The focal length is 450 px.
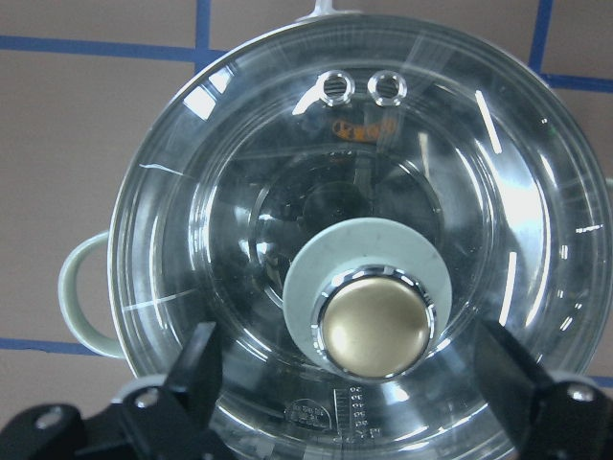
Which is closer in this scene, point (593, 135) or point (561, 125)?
point (561, 125)

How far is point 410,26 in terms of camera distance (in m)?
0.20

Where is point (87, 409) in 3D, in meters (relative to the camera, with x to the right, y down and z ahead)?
(-0.192, 0.153, 0.378)

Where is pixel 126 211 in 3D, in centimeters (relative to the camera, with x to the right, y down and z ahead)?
(-8.8, -0.8, 20.9)

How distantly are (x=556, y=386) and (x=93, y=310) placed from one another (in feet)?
1.15

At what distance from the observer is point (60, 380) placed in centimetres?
37.3

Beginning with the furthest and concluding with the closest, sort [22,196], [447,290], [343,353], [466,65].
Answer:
[22,196], [466,65], [447,290], [343,353]

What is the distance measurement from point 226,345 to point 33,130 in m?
0.23

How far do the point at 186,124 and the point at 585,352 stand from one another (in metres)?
0.22

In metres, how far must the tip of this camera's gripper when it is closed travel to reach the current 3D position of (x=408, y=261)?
0.04

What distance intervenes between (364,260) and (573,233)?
0.11 meters

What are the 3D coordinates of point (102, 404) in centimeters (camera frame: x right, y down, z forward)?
(-17.9, 14.9, 37.7)

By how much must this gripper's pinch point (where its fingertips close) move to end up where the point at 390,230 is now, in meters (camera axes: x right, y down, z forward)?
(0.017, -0.038, 0.011)

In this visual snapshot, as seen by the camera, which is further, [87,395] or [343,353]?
[87,395]

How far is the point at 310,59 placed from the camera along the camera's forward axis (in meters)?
0.21

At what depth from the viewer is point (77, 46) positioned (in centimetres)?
32.3

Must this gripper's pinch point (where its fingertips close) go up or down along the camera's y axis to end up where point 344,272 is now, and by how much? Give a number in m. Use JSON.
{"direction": "up", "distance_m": 0.023}

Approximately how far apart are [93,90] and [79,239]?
0.11 meters

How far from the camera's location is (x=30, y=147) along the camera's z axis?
0.34m

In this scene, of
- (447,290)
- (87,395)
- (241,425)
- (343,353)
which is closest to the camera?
(343,353)

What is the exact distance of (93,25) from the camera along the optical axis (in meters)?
0.32

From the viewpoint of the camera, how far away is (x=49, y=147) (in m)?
0.34

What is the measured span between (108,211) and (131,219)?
155 mm

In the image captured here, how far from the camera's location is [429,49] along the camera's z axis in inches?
7.87

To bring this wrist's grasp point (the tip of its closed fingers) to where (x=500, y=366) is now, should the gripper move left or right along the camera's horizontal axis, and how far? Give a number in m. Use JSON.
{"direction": "right", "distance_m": 0.041}

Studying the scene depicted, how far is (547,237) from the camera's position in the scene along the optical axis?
218mm

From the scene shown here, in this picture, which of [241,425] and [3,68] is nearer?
[241,425]
